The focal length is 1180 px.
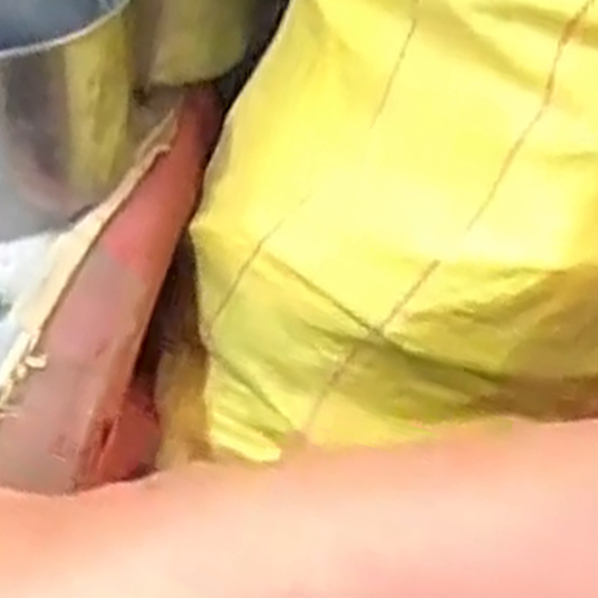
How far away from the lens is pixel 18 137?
0.489m

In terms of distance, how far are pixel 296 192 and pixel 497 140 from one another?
97 mm

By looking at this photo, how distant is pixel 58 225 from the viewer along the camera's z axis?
509mm

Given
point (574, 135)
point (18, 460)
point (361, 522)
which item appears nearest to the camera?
point (361, 522)

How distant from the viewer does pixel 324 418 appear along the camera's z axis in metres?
0.543

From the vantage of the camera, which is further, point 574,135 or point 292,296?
point 292,296

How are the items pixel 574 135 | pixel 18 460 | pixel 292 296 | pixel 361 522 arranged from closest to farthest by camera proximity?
pixel 361 522 < pixel 18 460 < pixel 574 135 < pixel 292 296

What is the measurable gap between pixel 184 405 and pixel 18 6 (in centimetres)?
20.2

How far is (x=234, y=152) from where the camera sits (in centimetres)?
55.4

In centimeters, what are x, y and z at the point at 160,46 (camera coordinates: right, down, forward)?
(-6.8, -12.4, 57.2)

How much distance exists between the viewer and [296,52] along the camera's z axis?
52.5 centimetres

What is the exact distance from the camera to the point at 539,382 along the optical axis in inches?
21.05

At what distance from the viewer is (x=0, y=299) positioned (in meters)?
0.466

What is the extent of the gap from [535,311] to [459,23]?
0.127 meters

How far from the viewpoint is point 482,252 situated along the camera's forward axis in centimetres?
49.4

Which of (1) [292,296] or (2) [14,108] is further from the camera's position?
(1) [292,296]

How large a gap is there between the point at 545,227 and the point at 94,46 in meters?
0.197

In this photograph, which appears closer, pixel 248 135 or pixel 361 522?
pixel 361 522

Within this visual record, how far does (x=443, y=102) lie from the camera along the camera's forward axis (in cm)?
47.1

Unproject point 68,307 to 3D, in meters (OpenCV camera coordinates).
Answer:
(-0.091, 0.003, 0.464)

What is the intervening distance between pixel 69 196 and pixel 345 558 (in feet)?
0.860

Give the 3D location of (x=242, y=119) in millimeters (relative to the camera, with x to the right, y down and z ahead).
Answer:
(-27, -85, 554)

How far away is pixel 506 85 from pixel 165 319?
7.87 inches
